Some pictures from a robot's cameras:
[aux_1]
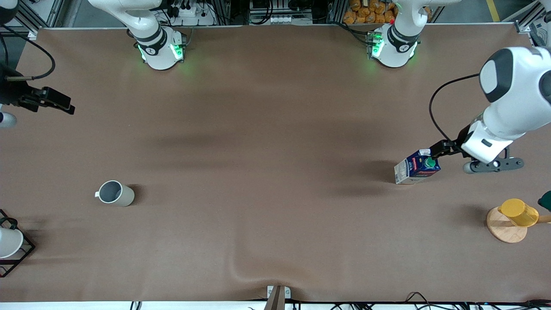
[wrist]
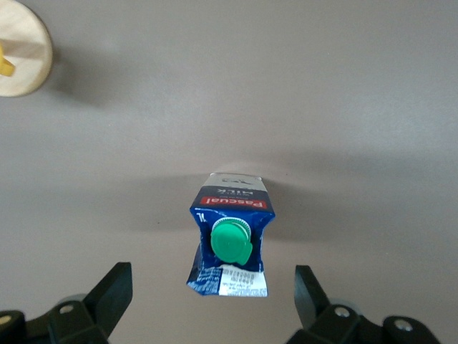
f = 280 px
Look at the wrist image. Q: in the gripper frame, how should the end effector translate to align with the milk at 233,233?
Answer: Right by 0.5 inches / up by 0.6 inches
